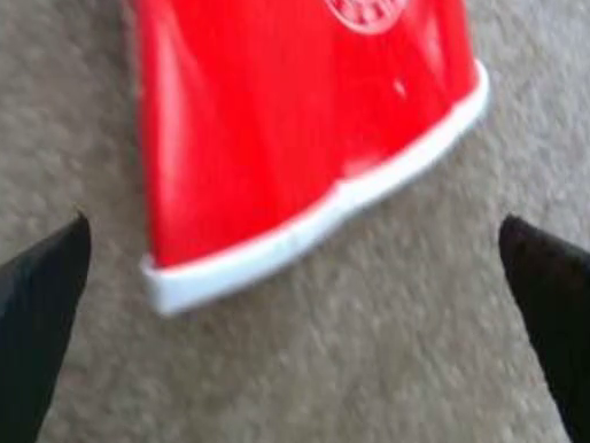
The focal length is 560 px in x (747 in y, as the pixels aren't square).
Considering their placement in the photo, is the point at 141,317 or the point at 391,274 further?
the point at 391,274

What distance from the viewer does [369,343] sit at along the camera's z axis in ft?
0.52

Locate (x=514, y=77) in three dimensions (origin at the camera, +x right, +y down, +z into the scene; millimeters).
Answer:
(90, -44, 237)

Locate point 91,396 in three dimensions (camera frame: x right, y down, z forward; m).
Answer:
(-0.043, 0.028, 0.113)

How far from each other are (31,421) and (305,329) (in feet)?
0.24

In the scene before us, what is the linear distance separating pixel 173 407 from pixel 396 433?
65 mm

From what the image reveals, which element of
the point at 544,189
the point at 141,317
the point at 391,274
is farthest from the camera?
the point at 544,189

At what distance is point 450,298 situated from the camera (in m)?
0.18

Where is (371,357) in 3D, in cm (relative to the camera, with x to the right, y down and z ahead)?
(2.1, 2.9, 15.7)

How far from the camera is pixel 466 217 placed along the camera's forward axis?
19.5 centimetres

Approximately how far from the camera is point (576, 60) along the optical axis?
0.887 feet

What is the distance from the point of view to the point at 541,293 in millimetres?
119

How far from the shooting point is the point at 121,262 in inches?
4.94

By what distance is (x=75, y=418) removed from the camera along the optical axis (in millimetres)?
111

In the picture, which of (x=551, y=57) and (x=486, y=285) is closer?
(x=486, y=285)

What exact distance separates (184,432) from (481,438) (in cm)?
9.6

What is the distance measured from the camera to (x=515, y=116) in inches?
9.04

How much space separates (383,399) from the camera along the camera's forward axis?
0.509 ft

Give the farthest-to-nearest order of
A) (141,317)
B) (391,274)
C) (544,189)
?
1. (544,189)
2. (391,274)
3. (141,317)

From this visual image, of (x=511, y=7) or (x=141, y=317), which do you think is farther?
(x=511, y=7)

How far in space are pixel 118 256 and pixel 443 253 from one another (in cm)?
10.6

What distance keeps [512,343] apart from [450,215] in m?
0.04

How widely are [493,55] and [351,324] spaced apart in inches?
4.82
